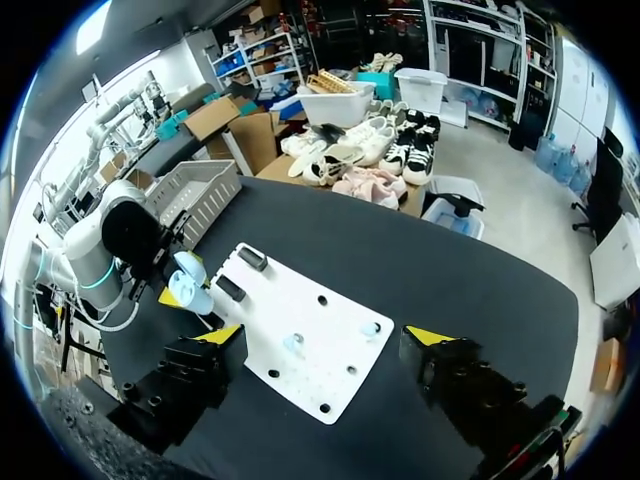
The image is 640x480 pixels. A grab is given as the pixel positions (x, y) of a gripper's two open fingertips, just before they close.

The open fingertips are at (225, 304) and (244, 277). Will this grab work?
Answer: Yes

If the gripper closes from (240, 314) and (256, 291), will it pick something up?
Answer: No

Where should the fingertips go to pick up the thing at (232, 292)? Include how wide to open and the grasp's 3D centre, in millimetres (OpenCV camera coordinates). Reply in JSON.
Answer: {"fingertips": [[225, 300], [241, 280]], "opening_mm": 43, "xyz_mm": [-146, 63, 314]}

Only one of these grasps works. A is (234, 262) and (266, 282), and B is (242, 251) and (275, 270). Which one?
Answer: B

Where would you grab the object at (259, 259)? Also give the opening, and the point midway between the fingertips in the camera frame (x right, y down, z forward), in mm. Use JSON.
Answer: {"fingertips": [[248, 272], [263, 252]], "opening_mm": 42, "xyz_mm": [-112, 19, 334]}

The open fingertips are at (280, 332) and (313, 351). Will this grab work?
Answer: Yes

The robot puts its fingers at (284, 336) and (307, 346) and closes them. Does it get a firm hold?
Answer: Yes

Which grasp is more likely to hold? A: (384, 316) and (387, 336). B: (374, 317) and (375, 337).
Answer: B

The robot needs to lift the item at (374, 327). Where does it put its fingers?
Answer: [[370, 351], [376, 306]]

